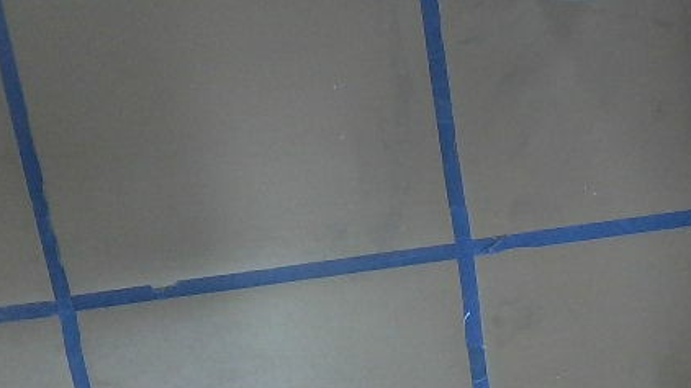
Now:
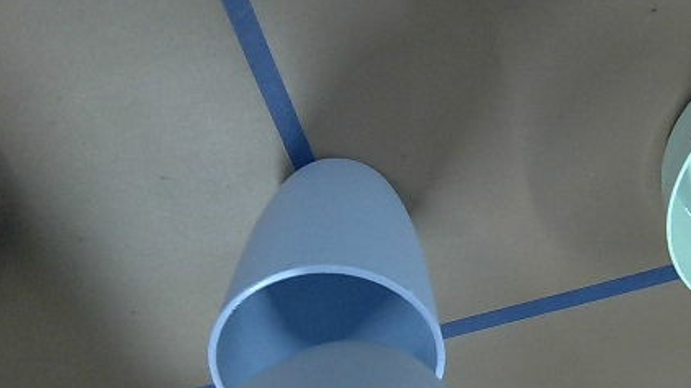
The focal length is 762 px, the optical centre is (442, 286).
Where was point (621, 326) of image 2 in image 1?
out of view
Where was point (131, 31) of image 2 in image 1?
out of view
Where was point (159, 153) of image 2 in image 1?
out of view
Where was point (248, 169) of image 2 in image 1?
out of view
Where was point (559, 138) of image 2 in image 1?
out of view
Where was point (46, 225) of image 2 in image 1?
out of view
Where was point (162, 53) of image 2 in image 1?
out of view
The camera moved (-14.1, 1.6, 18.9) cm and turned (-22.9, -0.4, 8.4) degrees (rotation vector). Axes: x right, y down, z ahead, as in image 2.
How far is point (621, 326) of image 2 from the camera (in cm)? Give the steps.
In image 1: out of view, so can't triangulate
Estimated depth ≈ 38.5 cm
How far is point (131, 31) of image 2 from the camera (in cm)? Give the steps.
In image 1: out of view, so can't triangulate
Estimated depth ≈ 28.8 cm
